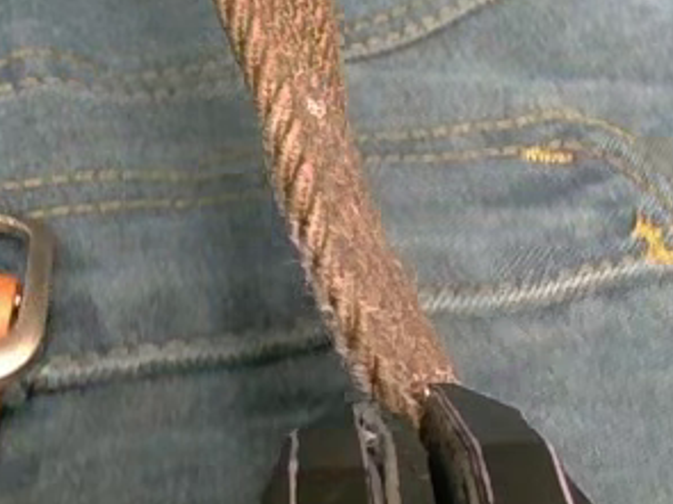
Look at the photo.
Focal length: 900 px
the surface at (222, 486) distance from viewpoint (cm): 11
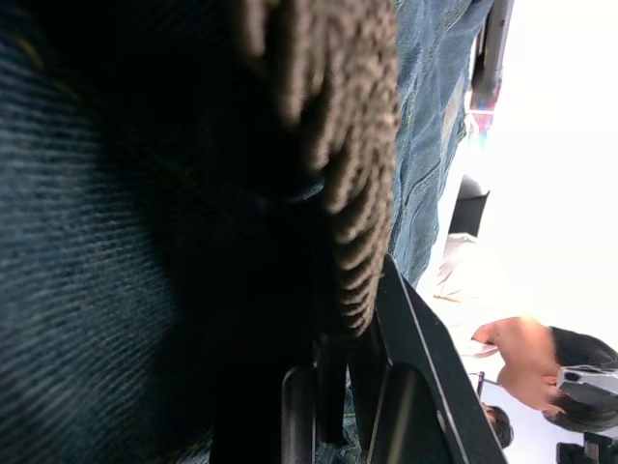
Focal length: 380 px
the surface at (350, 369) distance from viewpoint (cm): 7
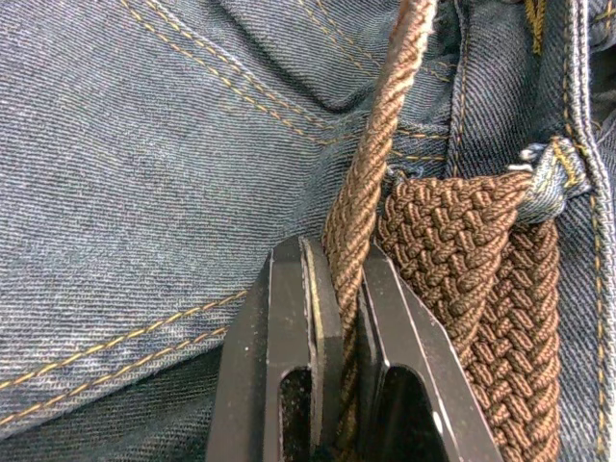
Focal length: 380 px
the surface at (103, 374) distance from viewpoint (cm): 8
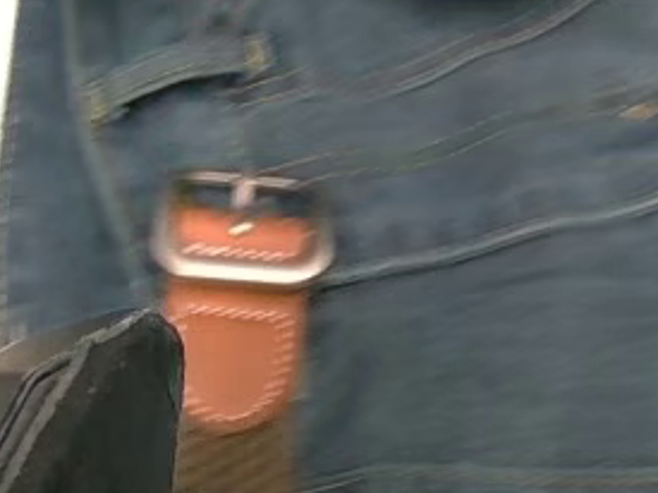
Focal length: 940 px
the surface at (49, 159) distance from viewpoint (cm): 28
